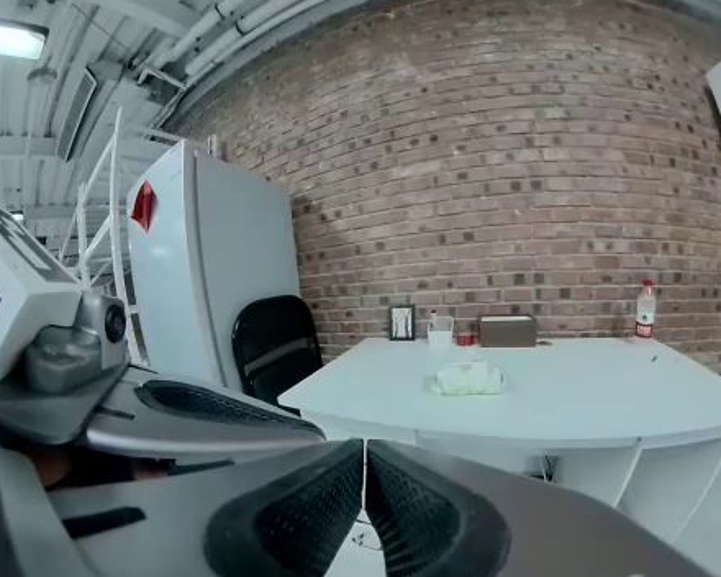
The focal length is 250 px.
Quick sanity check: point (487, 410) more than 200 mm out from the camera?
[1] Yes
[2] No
[1]
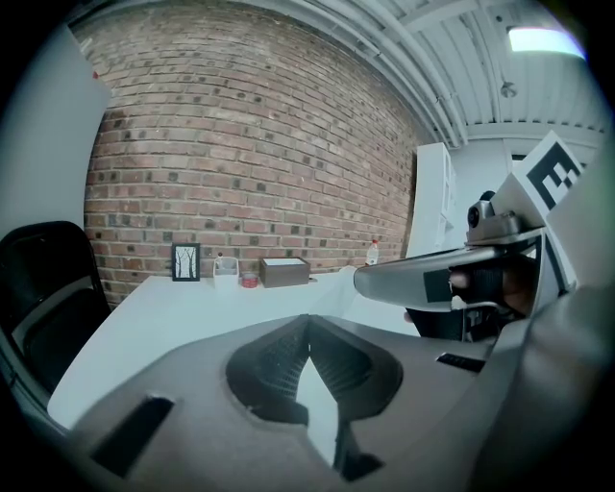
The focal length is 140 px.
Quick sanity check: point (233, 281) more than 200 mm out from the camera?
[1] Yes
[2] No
[1]
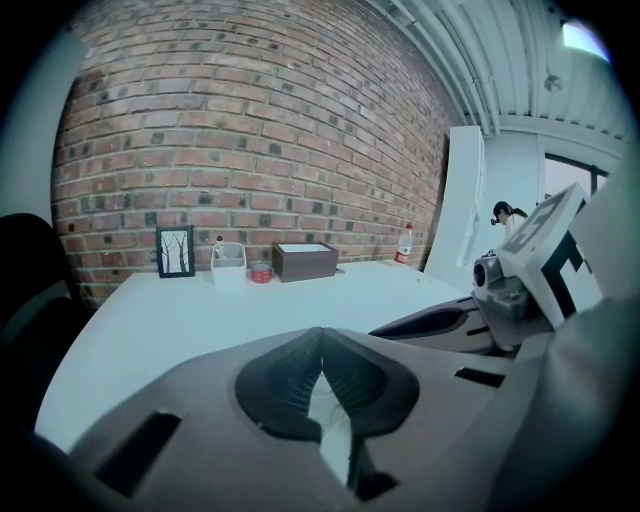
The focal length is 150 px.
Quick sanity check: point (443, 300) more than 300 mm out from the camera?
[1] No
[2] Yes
[2]
